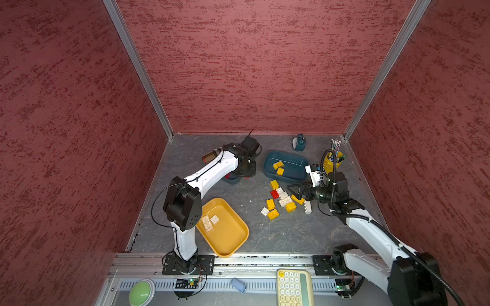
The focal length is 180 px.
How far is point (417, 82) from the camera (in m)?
0.763
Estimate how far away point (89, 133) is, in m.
0.647
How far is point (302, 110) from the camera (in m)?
1.129
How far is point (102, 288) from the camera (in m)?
0.708
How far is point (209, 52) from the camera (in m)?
0.870
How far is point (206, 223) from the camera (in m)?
0.850
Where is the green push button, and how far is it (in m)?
(143, 289), 0.685 m
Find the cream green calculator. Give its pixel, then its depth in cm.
(295, 287), 68.7 cm
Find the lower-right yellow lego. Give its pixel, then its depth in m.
(291, 206), 0.899 m
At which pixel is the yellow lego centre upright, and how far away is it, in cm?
(270, 204), 90.7 cm
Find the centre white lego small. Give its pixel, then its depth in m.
(265, 211), 0.897 m
